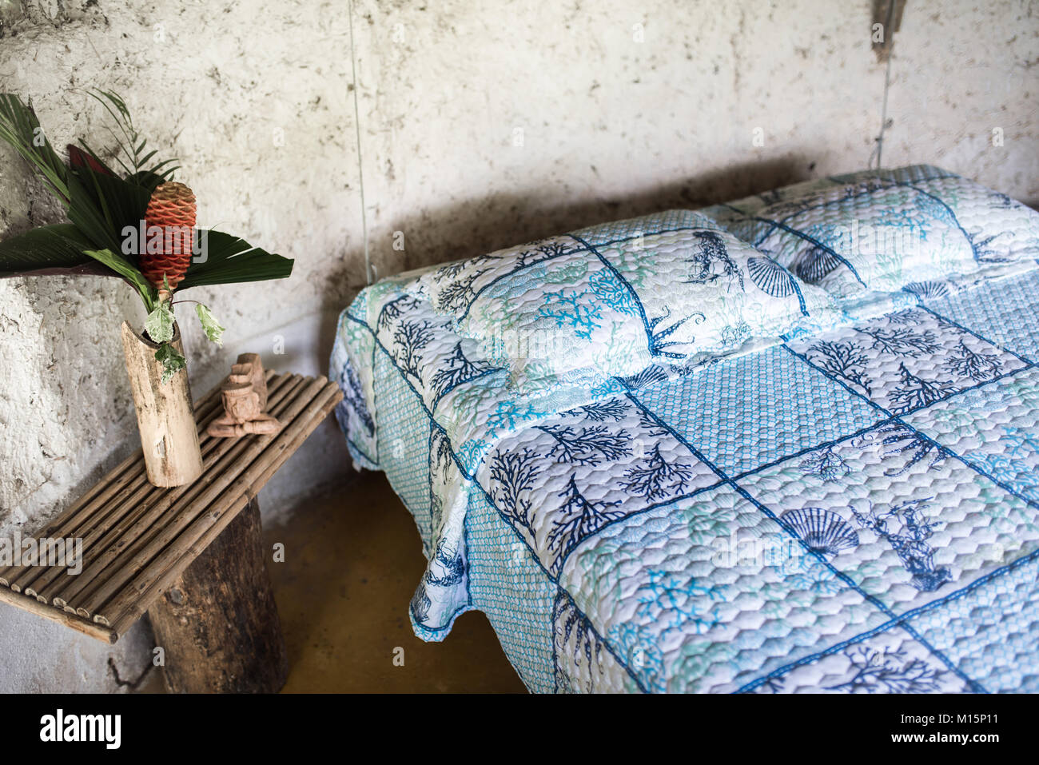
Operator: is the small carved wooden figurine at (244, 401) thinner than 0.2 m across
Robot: yes
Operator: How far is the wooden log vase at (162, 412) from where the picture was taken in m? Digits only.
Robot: 1.7
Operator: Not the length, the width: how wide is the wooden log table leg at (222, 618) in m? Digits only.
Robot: 0.2
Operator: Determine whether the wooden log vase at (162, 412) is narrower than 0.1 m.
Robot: yes
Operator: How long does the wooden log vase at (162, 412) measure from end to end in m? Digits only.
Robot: 0.3
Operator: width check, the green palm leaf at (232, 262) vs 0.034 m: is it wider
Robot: yes
